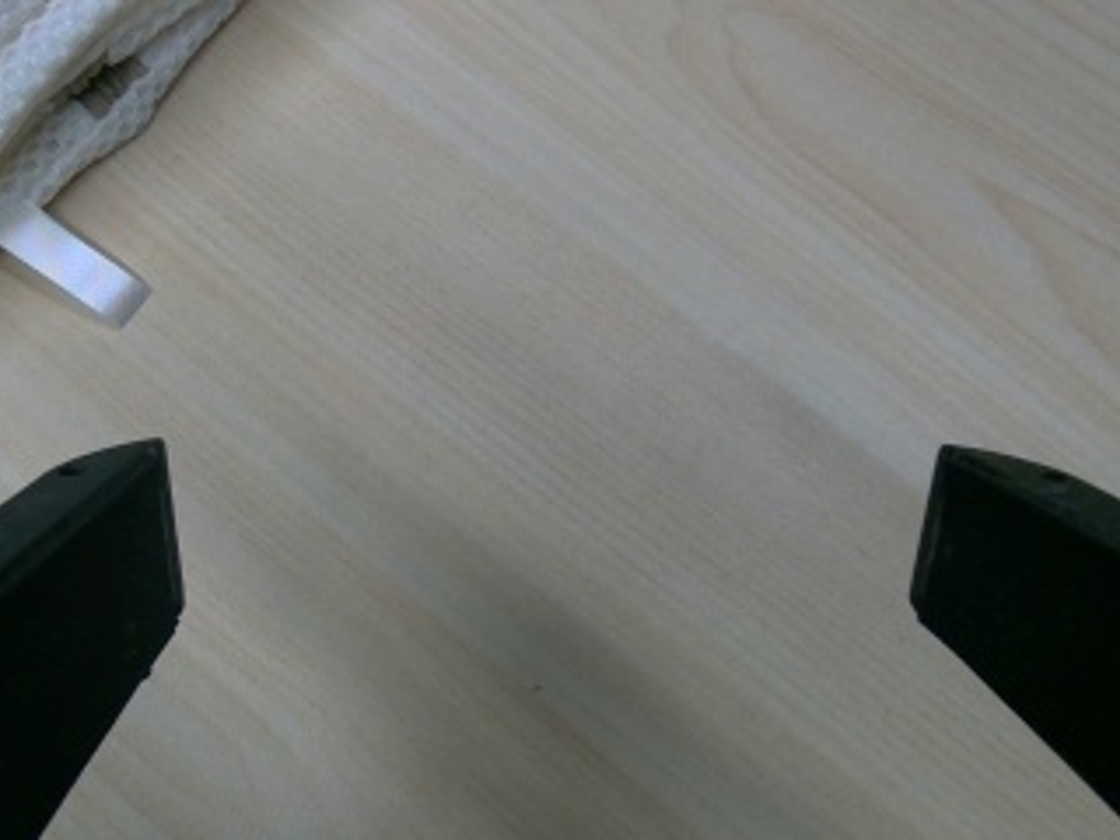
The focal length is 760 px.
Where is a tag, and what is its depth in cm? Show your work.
Position in the image: (75, 267)
Edge pixels: (12, 222), (134, 310)
Span in pixels = sqrt((134 - 12)**2 + (310 - 222)**2) = 150 px
Real span ~ 3.0 cm
Depth = focal length * real span / span in pixels = 760 * 3.0 / 150 = 15.2 cm
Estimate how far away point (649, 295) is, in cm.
16.4
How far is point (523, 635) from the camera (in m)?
0.15
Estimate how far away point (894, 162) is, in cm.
17.4
